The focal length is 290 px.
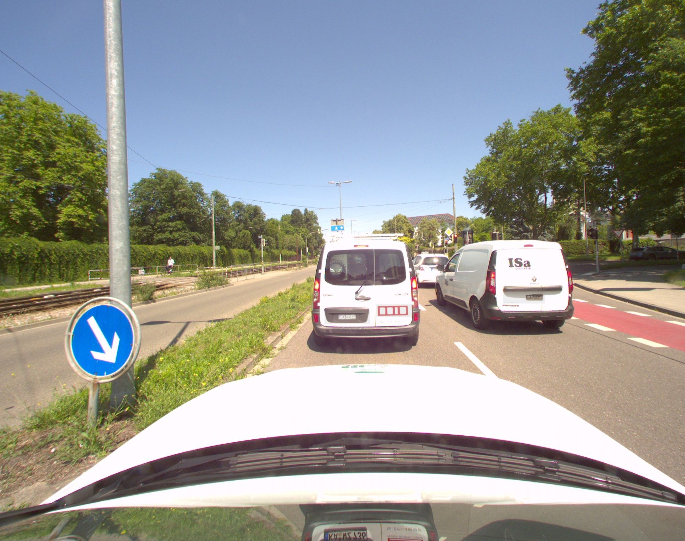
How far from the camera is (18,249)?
19674 millimetres

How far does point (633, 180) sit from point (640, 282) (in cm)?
1110

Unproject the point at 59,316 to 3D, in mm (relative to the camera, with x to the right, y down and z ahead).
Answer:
(-7695, 1230, 8631)

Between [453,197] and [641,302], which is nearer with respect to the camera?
[641,302]

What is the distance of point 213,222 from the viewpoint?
1719 inches

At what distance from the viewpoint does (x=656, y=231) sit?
17.2 metres

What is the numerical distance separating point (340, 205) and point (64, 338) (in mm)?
23920

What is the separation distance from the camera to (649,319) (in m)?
6.07

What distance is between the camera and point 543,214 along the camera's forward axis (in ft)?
114

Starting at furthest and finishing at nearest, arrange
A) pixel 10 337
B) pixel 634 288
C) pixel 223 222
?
pixel 223 222
pixel 634 288
pixel 10 337

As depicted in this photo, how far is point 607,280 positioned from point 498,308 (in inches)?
491

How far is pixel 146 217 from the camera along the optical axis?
45283 mm

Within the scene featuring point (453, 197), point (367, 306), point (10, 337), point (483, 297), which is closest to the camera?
point (367, 306)

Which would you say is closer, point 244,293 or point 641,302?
point 641,302

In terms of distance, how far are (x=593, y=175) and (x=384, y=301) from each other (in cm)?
4515

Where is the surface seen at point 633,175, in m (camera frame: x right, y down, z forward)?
(18.86, -6.04, 17.47)

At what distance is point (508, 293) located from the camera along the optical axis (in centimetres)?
529

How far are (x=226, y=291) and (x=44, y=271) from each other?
16317 millimetres

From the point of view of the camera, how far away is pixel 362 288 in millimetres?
4567

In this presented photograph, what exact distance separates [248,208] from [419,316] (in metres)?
68.4

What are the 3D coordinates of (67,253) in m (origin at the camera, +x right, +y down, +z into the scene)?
(-19.98, -1.31, 22.74)

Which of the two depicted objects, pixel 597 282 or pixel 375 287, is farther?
pixel 597 282

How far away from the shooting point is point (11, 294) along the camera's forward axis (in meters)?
15.3
